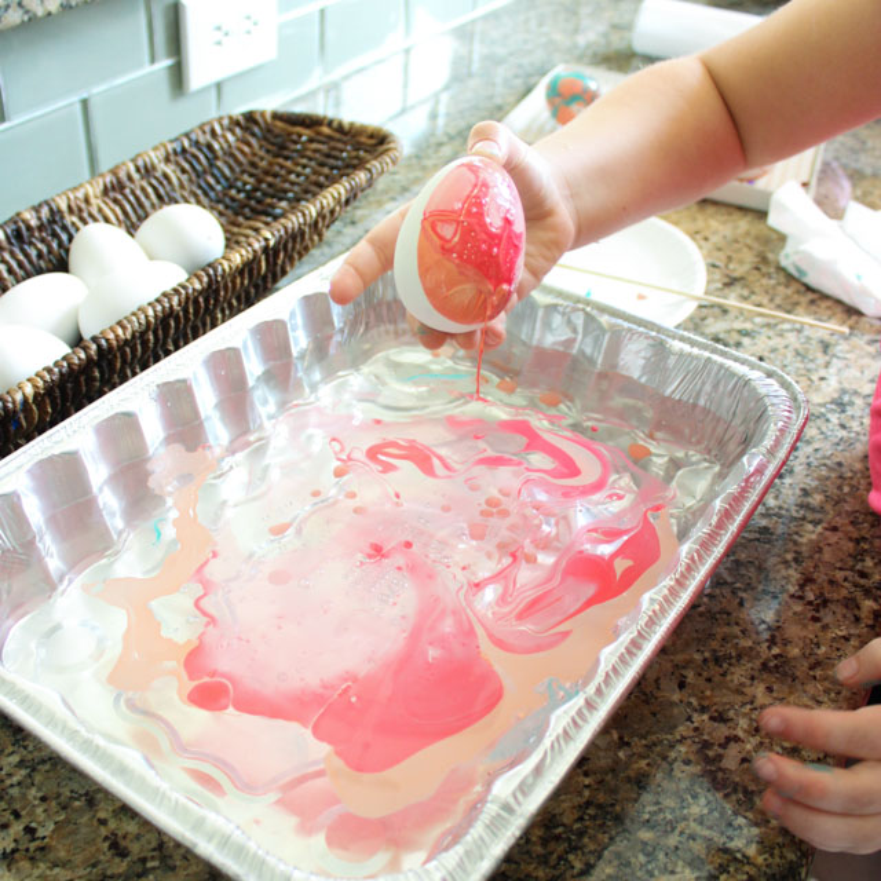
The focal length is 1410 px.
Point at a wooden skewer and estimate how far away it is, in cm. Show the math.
Location: (713, 299)
Opposite edges: (559, 266), (848, 332)
Size in the image = √((848 − 559)² + (332 − 266)²) = 296 px
Real size ≈ 15.5 cm
Depth = focal length × real size / size in the image = 1410 × 15.5 / 296 = 73.8 cm
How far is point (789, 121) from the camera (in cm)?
64.8
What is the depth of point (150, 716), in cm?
52.6
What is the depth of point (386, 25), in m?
0.900
